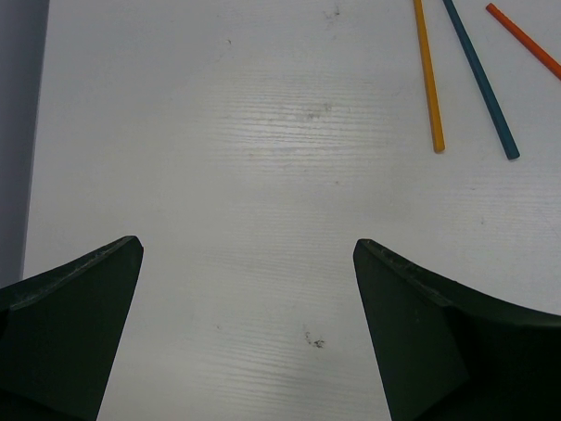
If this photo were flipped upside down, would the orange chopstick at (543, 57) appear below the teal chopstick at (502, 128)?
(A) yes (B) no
(A)
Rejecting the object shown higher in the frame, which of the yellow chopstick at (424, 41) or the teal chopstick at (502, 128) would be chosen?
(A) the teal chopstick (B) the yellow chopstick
(A)
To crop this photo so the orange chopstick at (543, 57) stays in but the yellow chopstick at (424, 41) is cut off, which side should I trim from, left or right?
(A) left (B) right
(A)
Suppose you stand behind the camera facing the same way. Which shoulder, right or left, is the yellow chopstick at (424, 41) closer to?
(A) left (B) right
(B)
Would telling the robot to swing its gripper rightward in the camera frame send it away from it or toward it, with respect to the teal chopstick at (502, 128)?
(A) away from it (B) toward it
(B)
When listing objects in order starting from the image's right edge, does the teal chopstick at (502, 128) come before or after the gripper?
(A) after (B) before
(B)
